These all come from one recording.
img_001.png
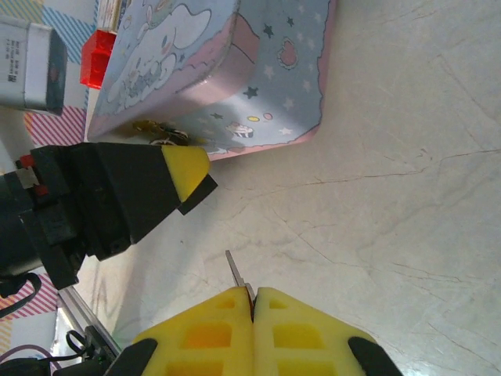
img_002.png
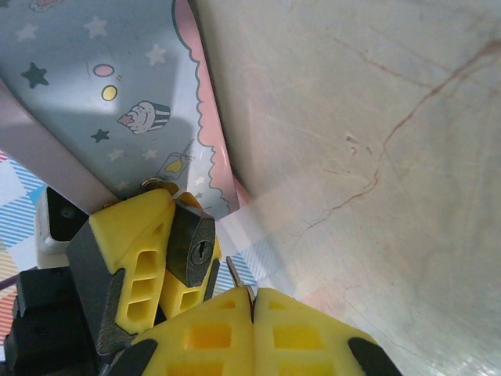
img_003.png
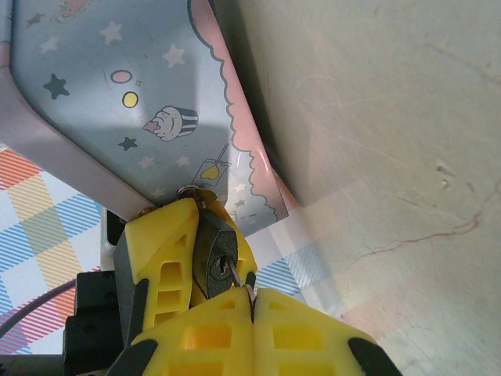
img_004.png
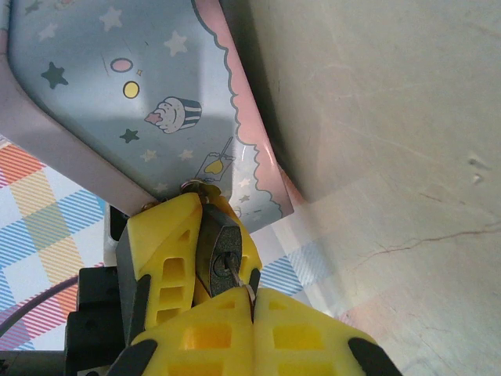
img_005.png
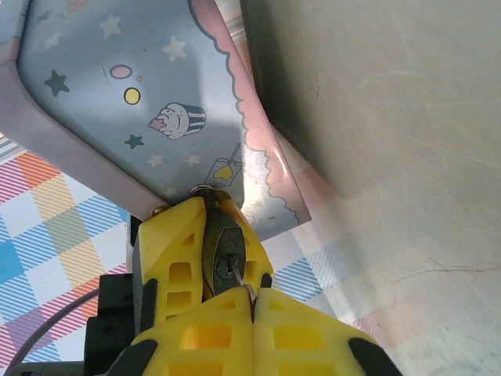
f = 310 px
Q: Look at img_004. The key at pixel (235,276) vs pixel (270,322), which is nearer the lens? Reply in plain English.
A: Out of the key at pixel (235,276) and pixel (270,322), closest to the camera is pixel (270,322).
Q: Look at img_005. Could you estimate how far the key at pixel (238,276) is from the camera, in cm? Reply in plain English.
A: Relative to the camera, the key at pixel (238,276) sits at a depth of 12.8 centimeters.
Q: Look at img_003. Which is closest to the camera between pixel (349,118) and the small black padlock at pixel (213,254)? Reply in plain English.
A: Looking at pixel (349,118) and the small black padlock at pixel (213,254), the camera sits closer to pixel (349,118).
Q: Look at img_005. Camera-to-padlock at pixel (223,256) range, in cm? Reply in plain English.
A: The z-distance from the camera to the padlock at pixel (223,256) is 12.8 centimeters.
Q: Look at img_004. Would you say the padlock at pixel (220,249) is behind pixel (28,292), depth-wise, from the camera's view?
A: no
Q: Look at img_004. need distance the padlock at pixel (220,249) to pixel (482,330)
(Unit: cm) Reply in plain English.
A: The estimated distance from pixel (482,330) to the padlock at pixel (220,249) is 8.7 centimeters.
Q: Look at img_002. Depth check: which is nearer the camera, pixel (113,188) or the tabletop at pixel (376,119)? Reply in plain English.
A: Of the two, pixel (113,188) and the tabletop at pixel (376,119), the one nearest the camera is the tabletop at pixel (376,119).
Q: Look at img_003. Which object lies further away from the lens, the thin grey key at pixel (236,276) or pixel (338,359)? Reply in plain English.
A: Of the thin grey key at pixel (236,276) and pixel (338,359), the one sitting further away is the thin grey key at pixel (236,276).
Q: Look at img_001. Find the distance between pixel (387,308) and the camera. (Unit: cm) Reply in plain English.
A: Pixel (387,308) is at a depth of 16.5 centimeters.
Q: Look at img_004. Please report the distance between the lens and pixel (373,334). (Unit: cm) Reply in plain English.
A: The range from the camera to pixel (373,334) is 19.4 centimeters.
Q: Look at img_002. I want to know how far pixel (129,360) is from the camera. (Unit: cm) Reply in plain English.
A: Pixel (129,360) appears at a camera distance of 5.7 centimeters.
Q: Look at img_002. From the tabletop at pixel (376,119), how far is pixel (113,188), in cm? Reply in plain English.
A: A string stretched from the tabletop at pixel (376,119) to pixel (113,188) would measure 11.6 centimeters.
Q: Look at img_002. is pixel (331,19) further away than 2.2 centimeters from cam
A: yes
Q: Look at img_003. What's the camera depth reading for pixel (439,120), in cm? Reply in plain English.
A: In camera coordinates, pixel (439,120) has a depth of 5.0 centimeters.
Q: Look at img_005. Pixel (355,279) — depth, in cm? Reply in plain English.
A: Along the camera's viewing axis, pixel (355,279) is 24.6 centimeters out.
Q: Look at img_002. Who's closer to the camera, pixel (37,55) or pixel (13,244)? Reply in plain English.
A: Comparing pixel (37,55) and pixel (13,244), the smaller distance from the camera belongs to pixel (37,55).
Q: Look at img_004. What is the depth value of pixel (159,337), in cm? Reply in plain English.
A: Pixel (159,337) lies at roughly 6.5 centimeters from the camera.
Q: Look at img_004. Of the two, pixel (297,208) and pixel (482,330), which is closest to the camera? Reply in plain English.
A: Between pixel (297,208) and pixel (482,330), the one closer to the camera is pixel (482,330).
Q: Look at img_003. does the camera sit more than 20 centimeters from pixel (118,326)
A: no
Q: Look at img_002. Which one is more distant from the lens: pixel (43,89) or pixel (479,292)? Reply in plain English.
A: Between pixel (43,89) and pixel (479,292), the more distant from the lens is pixel (43,89).
